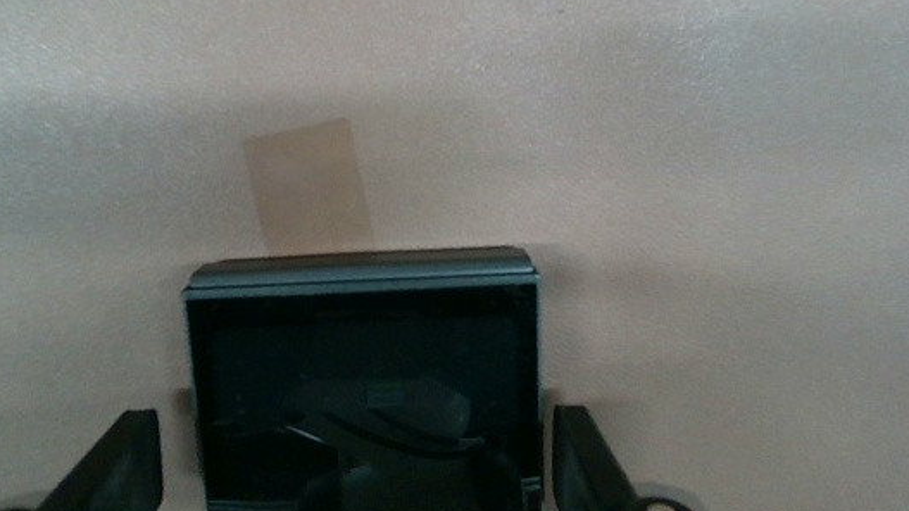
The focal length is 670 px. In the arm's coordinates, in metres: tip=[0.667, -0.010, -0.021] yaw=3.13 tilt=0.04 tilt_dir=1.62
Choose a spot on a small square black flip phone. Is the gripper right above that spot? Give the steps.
Small square black flip phone: pixel (363, 411)
Where the gripper would land: (360, 421)
Error right in the picture ≈ 0.003 m
Error up in the picture ≈ 0.017 m
Picture right, in the arm's axes = (cos(yaw), sin(yaw)) = (cos(3.13), sin(3.13)) = (-1.000, 0.012)
Picture up, in the arm's axes = (-sin(yaw), cos(yaw)) = (-0.012, -1.000)
Move = error right · picture right + error up · picture up = 0.003 · (-1.000, 0.012) + 0.017 · (-0.012, -1.000) = (-0.003, -0.017) m
Goal = tip + move = (0.667, -0.010) + (-0.003, -0.017) = (0.664, -0.027) m
Distance to move = √((-0.003)² + (-0.017)²) = 0.017 m
Lined up (within 0.02 m)? 0.017 < 0.02, so yes
